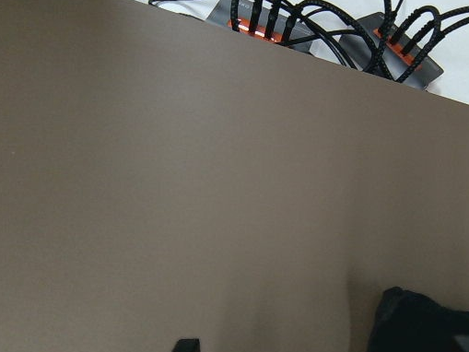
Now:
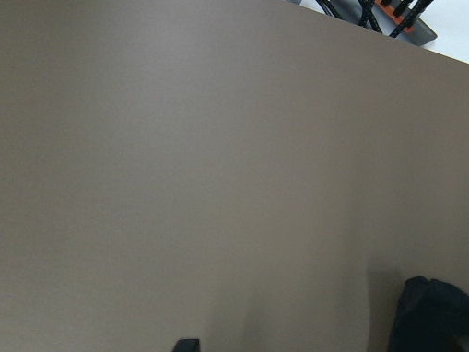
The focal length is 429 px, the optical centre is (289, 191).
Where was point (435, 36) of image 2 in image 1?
[442, 71]
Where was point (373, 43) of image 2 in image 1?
[383, 91]
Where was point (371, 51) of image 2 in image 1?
[382, 98]
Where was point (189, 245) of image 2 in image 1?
[215, 301]
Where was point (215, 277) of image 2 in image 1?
[240, 332]
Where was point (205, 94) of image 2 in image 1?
[225, 149]
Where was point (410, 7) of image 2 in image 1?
[418, 46]
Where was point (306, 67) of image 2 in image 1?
[320, 118]
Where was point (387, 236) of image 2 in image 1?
[401, 284]
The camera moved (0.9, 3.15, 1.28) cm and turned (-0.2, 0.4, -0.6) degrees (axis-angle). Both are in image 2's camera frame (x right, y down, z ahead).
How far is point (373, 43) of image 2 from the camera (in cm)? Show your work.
Same point in image 1: (383, 91)
Lens distortion: small
Corrected for the turn = (383, 91) rotated by (0.2, -0.4, 0.6) degrees = (381, 91)
Parallax in y = 91 - 43 = 48 px
Pixels from centre = 91 - 191 = -100 px
Depth = (focal length * move down - pixels from centre * move ahead) / parallax = (429 * 3.15 - (-100) * 1.28) / 48 = (1351.35 - (-128)) / 48 = 1479.35 / 48 = 30.8 cm
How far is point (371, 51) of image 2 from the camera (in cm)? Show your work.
Same point in image 1: (382, 98)
Lens distortion: small
Corrected for the turn = (382, 98) rotated by (0.2, -0.4, 0.6) degrees = (380, 98)
Parallax in y = 98 - 51 = 47 px
Pixels from centre = 98 - 191 = -93 px
Depth = (focal length * move down - pixels from centre * move ahead) / parallax = (429 * 3.15 - (-93) * 1.28) / 47 = (1351.35 - (-119.04)) / 47 = 1470.39 / 47 = 31.3 cm
